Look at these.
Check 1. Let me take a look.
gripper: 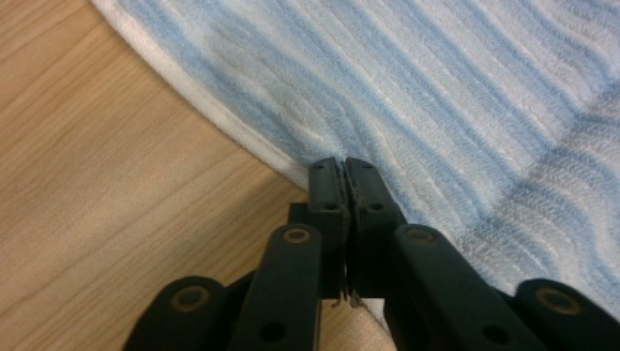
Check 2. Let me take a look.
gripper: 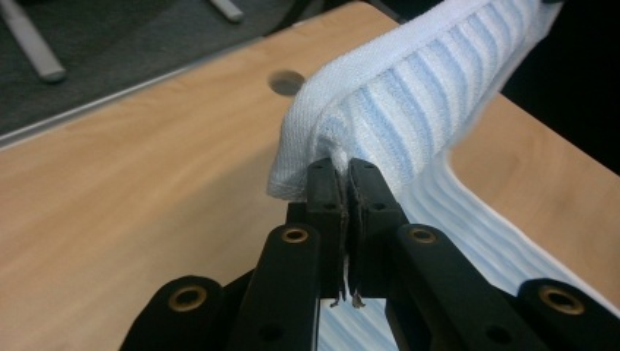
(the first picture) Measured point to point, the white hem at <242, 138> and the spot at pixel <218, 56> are 3.3 cm apart.
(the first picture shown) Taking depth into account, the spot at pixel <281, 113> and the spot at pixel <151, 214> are 5.8 cm apart.
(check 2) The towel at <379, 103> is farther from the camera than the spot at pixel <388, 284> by 7.7 cm.
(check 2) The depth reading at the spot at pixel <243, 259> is 28.1 cm.
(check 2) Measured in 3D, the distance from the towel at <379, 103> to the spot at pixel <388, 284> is 10.1 cm.
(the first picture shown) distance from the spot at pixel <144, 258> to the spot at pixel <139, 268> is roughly 0.4 cm
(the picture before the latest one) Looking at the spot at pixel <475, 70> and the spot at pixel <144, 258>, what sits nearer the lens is the spot at pixel <144, 258>.
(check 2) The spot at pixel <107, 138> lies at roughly 32.6 cm from the camera.
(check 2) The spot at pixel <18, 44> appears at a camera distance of 118.3 cm.
